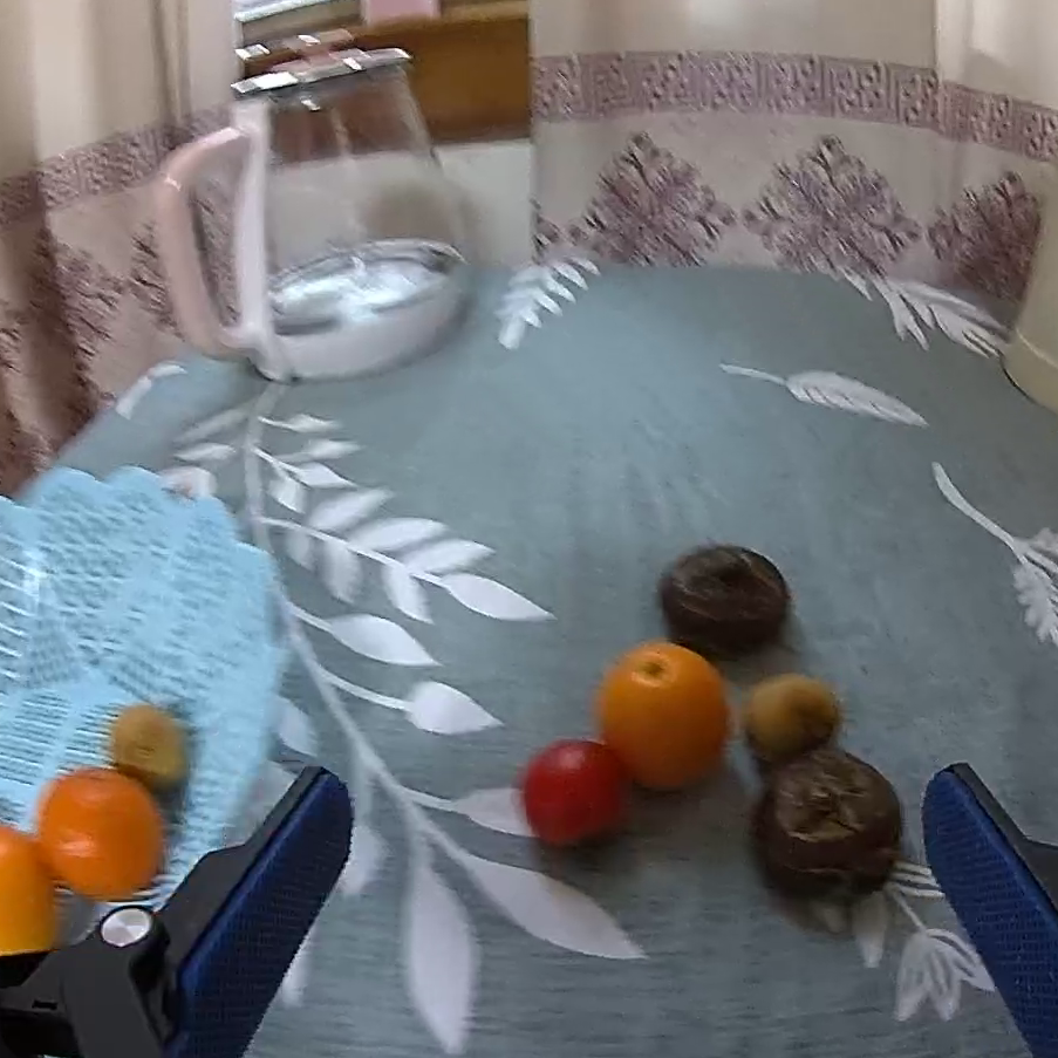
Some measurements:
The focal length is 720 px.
<question>If a detector's box slid from the small red tomato at (572, 791) onto the small brown fruit at (148, 744) by mistake, did it slide right or left?</question>
<answer>left</answer>
<question>Suppose a straight sweep across the picture passes the small red tomato at (572, 791) and then the small brown fruit at (148, 744). Does it end on the right or left side?</question>
<answer>left</answer>
